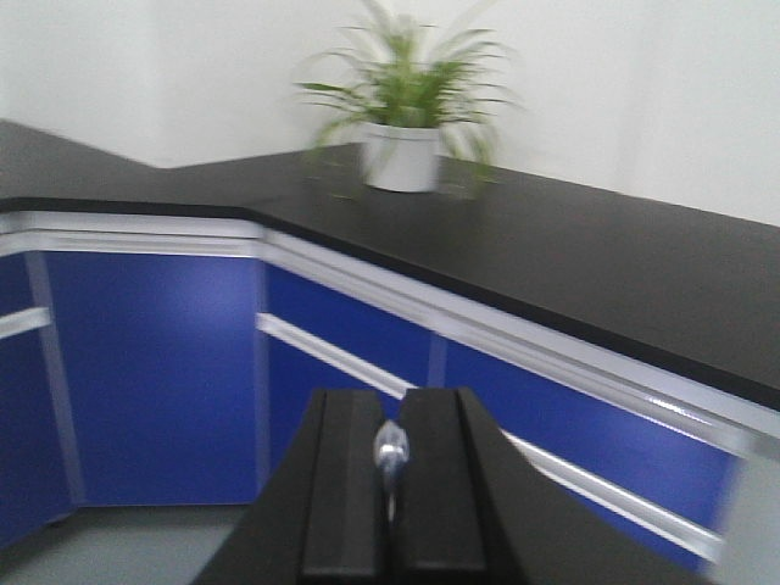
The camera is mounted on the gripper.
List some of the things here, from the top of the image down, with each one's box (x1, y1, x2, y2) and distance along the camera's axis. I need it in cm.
1. potted green plant: [299, 0, 511, 193], 115.6 cm
2. blue kitchen cabinet: [46, 252, 262, 506], 111.3 cm
3. blue kitchen cabinet: [0, 254, 34, 317], 103.4 cm
4. blue kitchen cabinet: [266, 266, 431, 386], 94.1 cm
5. blue kitchen cabinet: [0, 330, 72, 547], 115.6 cm
6. blue kitchen cabinet: [446, 342, 737, 567], 72.6 cm

